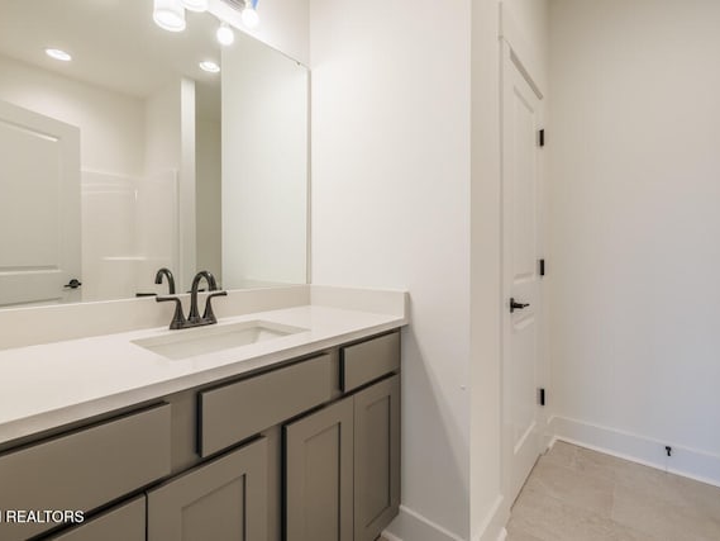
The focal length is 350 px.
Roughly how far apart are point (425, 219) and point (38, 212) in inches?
48.8

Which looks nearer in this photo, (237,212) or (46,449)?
(46,449)

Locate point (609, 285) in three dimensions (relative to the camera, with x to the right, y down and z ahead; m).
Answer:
(1.47, 0.09, 1.99)

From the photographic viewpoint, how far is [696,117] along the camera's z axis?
1722mm

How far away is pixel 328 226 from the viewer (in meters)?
1.71

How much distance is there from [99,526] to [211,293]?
2.79 ft

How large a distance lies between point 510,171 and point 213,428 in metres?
1.49

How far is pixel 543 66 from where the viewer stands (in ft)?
6.73

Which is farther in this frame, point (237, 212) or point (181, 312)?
point (237, 212)

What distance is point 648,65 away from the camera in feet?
6.06

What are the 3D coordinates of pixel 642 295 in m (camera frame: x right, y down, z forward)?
(1.59, 0.14, 1.89)

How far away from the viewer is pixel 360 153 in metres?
1.56

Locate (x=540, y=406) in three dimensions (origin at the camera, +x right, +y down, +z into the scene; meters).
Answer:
(1.06, 0.79, 1.99)

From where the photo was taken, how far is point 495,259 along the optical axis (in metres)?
1.41

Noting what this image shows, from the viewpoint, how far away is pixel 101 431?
0.64m

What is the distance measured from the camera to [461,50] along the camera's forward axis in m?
1.23

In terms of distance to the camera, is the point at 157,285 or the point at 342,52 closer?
the point at 157,285

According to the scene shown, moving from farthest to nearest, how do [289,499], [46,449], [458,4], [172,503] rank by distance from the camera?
1. [458,4]
2. [289,499]
3. [172,503]
4. [46,449]

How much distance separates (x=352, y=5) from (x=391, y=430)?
186 cm

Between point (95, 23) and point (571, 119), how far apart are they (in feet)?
7.75

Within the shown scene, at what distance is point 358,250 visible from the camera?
5.16 ft

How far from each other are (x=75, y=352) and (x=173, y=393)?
0.41 metres

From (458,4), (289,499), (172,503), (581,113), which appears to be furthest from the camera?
(581,113)
